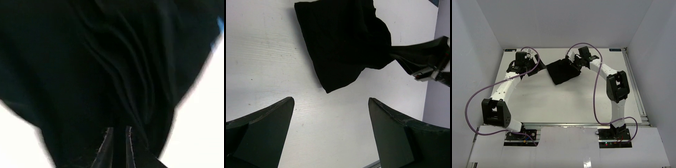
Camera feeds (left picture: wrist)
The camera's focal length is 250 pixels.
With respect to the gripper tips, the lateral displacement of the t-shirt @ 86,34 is 1.2 in to the left.
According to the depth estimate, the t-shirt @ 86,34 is 7.9 in from the camera.
